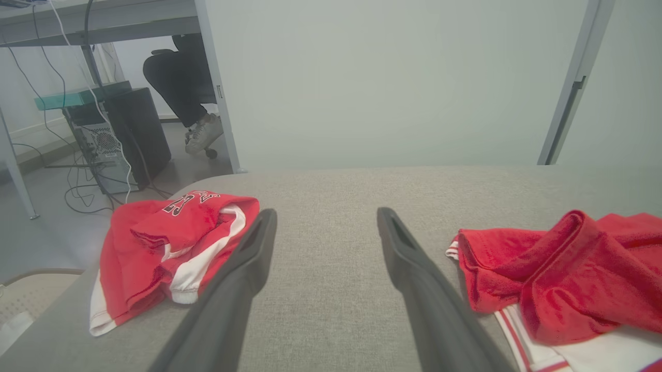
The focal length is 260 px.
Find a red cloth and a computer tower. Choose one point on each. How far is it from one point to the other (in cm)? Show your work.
Red cloth: at (577, 270), depth ≈ 19.1 cm
Computer tower: at (127, 107), depth ≈ 123.5 cm
Gap in the image plane ≈ 129.8 cm
Depth gap = 123.5 − 19.1 = 104.4 cm
Total distance = √(gap in the image plane² + depth gap²) = √(129.8² + 104.4²) = 166.6 cm
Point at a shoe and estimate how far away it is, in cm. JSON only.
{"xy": [208, 130], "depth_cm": 163.7}
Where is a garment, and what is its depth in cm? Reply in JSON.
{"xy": [173, 238], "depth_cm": 24.3}
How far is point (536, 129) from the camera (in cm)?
73.8
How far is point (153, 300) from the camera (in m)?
0.24
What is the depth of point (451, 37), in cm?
64.1
